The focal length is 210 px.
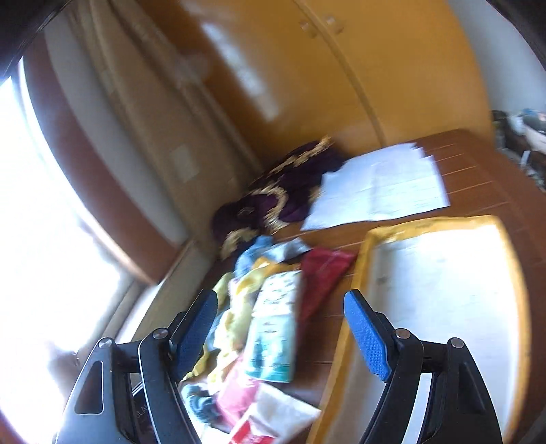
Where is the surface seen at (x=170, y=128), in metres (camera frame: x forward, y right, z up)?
(0.390, -0.249, 0.243)

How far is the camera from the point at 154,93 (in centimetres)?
35.2

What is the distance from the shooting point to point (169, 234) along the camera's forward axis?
1.410 ft

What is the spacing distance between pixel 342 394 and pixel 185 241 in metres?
0.43

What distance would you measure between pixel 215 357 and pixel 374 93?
660 mm

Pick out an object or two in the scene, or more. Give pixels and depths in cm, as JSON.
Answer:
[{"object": "yellow-rimmed white tray", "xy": [444, 290], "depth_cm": 17.2}]

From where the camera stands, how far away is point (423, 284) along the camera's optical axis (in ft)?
0.63

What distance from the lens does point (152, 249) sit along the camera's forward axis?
15.27 inches

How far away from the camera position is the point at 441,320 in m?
0.15

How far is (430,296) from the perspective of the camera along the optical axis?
0.18 meters

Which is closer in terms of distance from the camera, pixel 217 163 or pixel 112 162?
pixel 112 162

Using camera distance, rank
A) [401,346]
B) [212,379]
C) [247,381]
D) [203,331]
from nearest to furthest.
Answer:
1. [401,346]
2. [203,331]
3. [247,381]
4. [212,379]

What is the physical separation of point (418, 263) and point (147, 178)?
52.6cm

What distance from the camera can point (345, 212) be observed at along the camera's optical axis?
379mm

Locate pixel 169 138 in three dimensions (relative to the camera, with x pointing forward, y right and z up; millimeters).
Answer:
(389, -245, 216)

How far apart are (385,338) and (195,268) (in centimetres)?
46.4

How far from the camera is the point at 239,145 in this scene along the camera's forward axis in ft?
1.95

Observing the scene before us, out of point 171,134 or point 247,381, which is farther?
point 171,134
